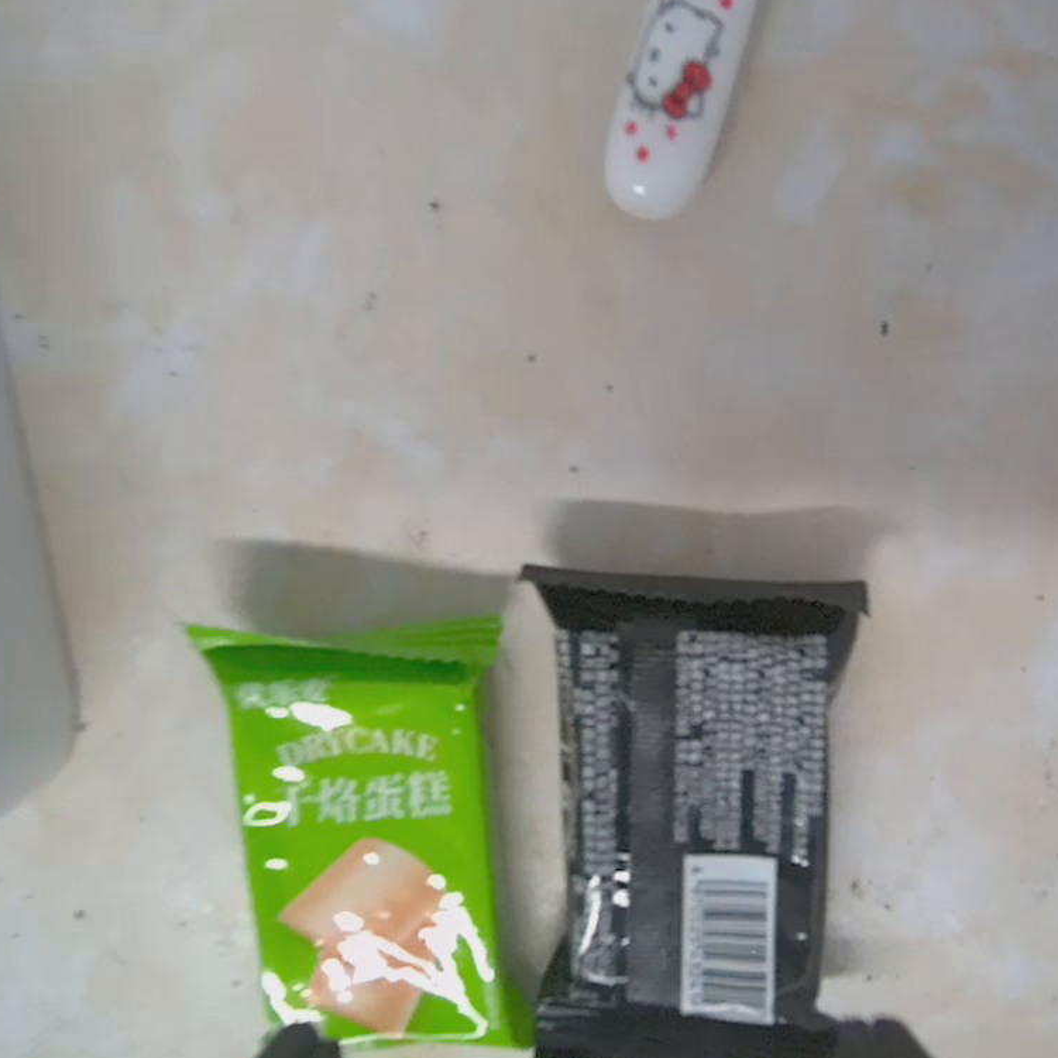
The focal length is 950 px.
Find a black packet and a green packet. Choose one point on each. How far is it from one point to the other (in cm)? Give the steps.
Black packet: at (693, 667), depth ≈ 14.6 cm
Green packet: at (354, 720), depth ≈ 15.5 cm
Gap in the image plane ≈ 5.5 cm
Depth gap = 15.5 - 14.6 = 0.9 cm
Total distance = sqrt(gap in the image plane^2 + depth gap^2) = sqrt(5.5^2 + 0.9^2) = 5.6 cm
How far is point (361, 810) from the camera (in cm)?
15.7
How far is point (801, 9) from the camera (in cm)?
14.3
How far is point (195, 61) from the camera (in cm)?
15.6
